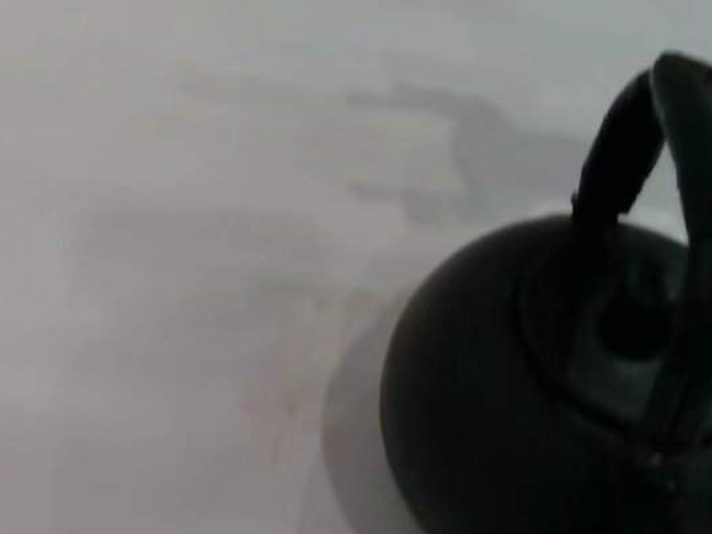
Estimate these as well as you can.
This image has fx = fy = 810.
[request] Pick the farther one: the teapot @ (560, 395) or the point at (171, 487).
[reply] the point at (171, 487)
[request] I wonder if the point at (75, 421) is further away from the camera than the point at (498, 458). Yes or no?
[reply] yes
